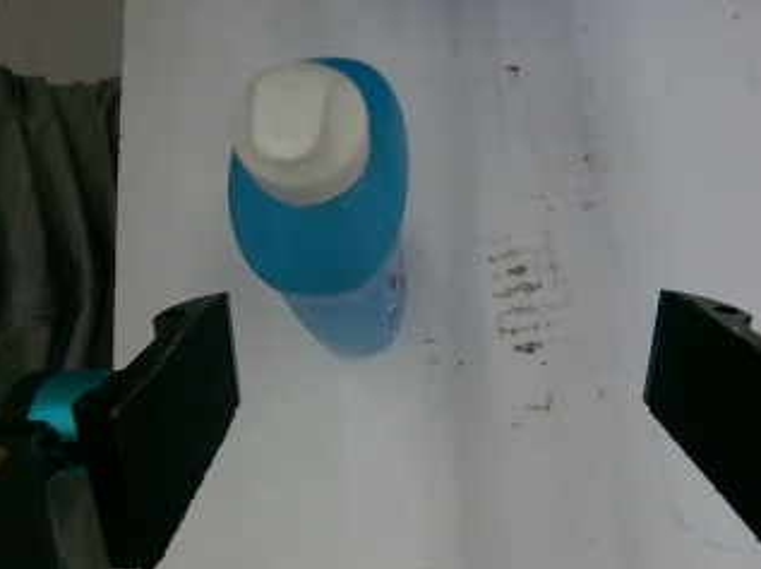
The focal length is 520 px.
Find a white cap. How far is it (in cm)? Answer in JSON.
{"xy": [298, 114], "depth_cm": 11.1}
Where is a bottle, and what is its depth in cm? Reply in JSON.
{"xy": [318, 176], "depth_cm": 11.9}
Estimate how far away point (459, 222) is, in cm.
31.5
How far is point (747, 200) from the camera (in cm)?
31.5
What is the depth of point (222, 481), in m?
0.284
